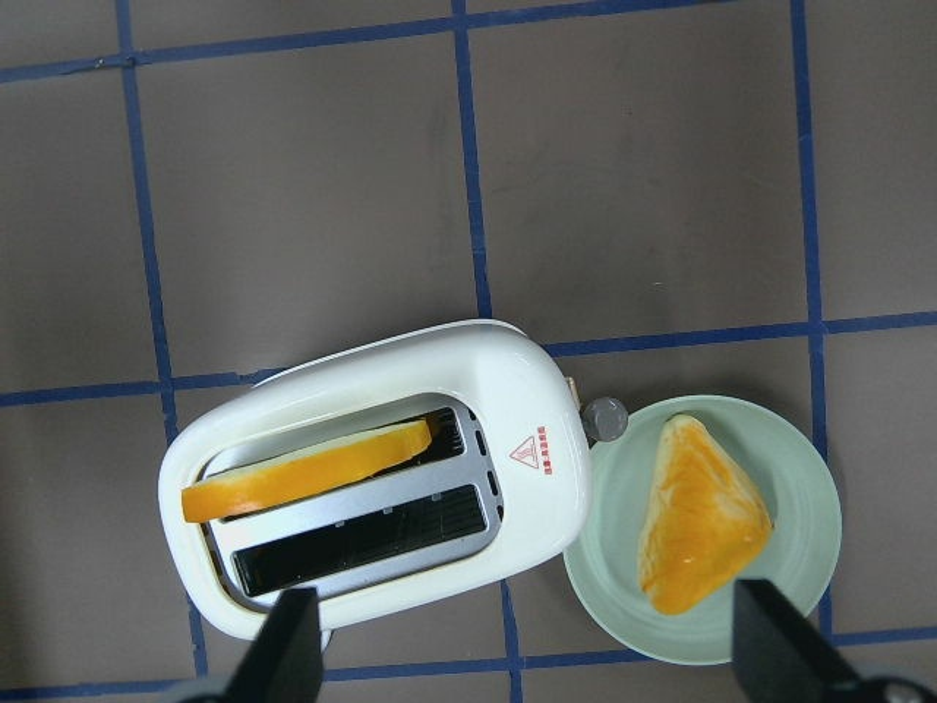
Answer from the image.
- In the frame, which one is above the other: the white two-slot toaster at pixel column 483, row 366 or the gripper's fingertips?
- The white two-slot toaster at pixel column 483, row 366
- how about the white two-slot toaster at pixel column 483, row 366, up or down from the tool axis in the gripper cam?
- Up
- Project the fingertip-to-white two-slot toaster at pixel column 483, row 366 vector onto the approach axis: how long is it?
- Approximately 18 centimeters
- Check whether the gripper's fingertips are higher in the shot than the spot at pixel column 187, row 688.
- Yes
